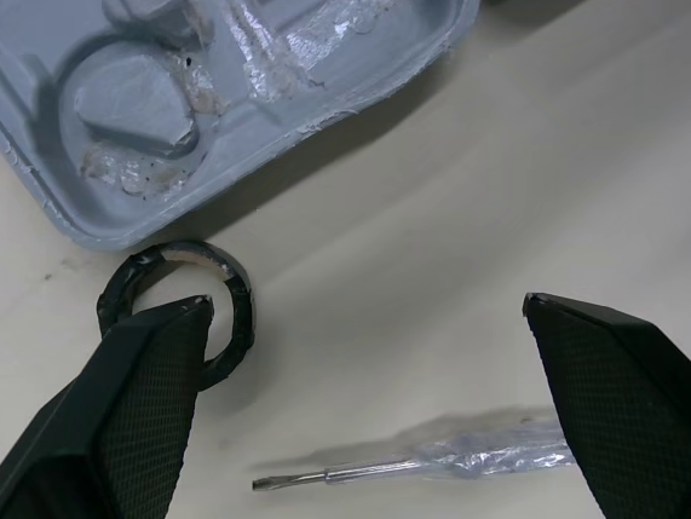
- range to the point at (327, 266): 137 millimetres
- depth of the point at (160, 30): 120 millimetres
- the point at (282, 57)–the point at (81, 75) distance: 52 millimetres
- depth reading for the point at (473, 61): 137 millimetres
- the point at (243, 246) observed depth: 135 millimetres
